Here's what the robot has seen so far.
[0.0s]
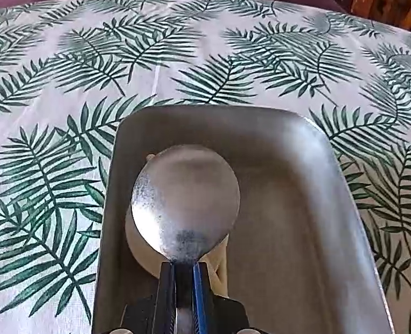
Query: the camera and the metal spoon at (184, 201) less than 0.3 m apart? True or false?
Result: True.
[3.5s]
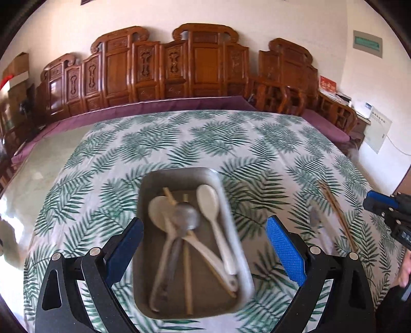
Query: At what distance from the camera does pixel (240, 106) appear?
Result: 0.970 m.
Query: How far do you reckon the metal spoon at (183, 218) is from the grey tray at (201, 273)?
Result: 0.082 m.
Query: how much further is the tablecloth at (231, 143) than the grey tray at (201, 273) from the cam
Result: 0.232 m.
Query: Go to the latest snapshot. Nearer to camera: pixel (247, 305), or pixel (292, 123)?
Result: Pixel (247, 305).
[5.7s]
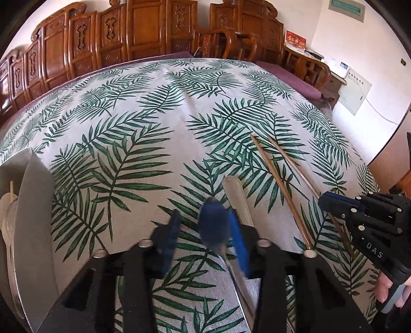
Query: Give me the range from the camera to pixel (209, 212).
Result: 0.128 m.
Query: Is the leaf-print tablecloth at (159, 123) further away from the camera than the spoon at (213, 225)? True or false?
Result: True.
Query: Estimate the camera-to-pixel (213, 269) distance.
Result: 0.107 m.
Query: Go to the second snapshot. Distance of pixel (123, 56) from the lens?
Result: 0.843 m.
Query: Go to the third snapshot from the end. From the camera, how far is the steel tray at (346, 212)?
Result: 0.159 m.
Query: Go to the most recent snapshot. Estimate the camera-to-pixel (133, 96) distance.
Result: 0.239 m.
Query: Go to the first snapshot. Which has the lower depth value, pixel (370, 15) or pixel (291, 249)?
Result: Pixel (291, 249).
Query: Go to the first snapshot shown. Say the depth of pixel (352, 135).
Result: 0.282 m.
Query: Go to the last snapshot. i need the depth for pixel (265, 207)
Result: 0.143 m.
